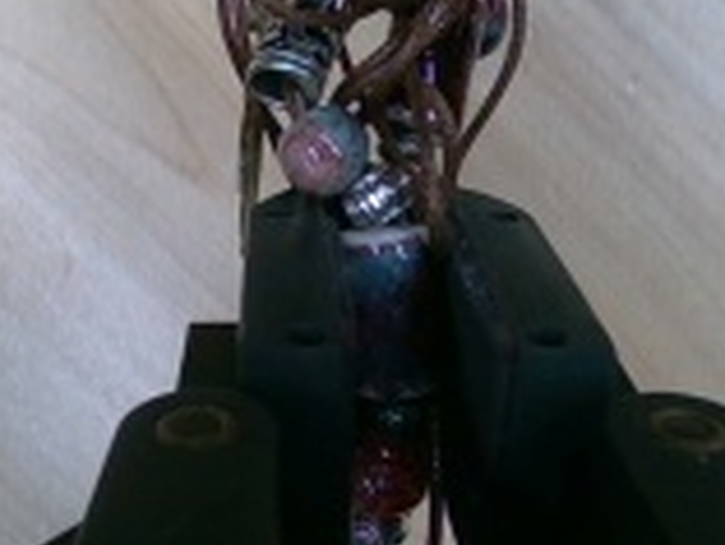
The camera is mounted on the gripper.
Question: How far from the camera would you say the spot at x=537, y=339 is?
[1] 7.9 centimetres
[2] 5.2 centimetres
Answer: 1

Question: Give me the depth of the spot at x=219, y=279.
[1] 29.5 centimetres
[2] 10.7 centimetres
[3] 49.0 centimetres
[4] 17.8 centimetres
Answer: 4

Question: From where this photo was taken, how far away is the spot at x=302, y=159?
[1] 9.3 centimetres
[2] 4.4 centimetres
Answer: 1

Question: What is the true 3D distance from the spot at x=653, y=297 to the spot at x=200, y=293?
[1] 8.0 centimetres
[2] 17.6 centimetres
Answer: 1

Question: What's the z-distance of the spot at x=200, y=293 from the camera?
[1] 37.3 centimetres
[2] 17.8 centimetres
Answer: 2

Question: Estimate the distance between the camera and the spot at x=187, y=210.
[1] 4.2 centimetres
[2] 6.8 centimetres
[3] 17.6 centimetres
[4] 10.9 centimetres
Answer: 3

Question: Please tell me the depth of the spot at x=653, y=297 as seen from the camera.
[1] 18.2 centimetres
[2] 2.4 centimetres
[3] 9.3 centimetres
[4] 4.7 centimetres
Answer: 1

Question: Work out how far the spot at x=302, y=159 is from the spot at x=219, y=279.
[1] 8.8 centimetres
[2] 18.0 centimetres
Answer: 1

